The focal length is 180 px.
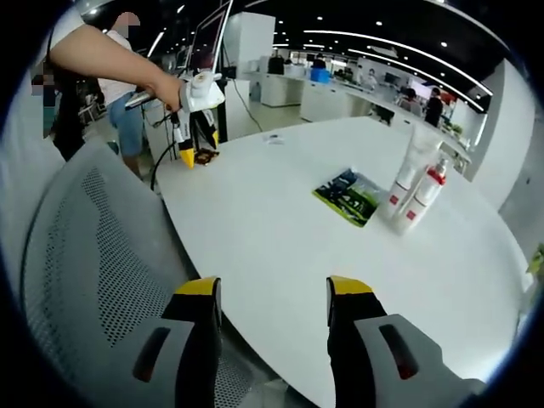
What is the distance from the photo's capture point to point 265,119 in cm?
281.3

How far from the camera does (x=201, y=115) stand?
0.351 meters

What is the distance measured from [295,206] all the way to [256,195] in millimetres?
73

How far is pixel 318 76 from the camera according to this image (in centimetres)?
241.0

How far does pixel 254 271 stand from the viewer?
215 mm

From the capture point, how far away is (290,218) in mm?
286

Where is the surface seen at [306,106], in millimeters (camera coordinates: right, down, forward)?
(572, -1626, 2780)

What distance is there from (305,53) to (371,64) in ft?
6.868

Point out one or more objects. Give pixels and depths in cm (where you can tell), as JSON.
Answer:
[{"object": "dark green packet", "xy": [351, 195], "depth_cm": 33.4}, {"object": "grey mesh chair", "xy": [93, 255]}]

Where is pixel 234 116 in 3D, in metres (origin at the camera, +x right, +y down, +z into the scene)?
(-0.449, -0.960, 1.872)

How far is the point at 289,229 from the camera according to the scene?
269 millimetres

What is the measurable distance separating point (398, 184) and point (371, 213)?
0.078m

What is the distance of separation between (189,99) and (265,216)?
25.5 centimetres

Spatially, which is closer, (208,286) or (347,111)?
(208,286)

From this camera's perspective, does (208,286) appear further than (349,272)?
No

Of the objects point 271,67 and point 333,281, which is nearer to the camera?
point 333,281

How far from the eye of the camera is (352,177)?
0.382 m

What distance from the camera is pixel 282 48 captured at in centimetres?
397.0
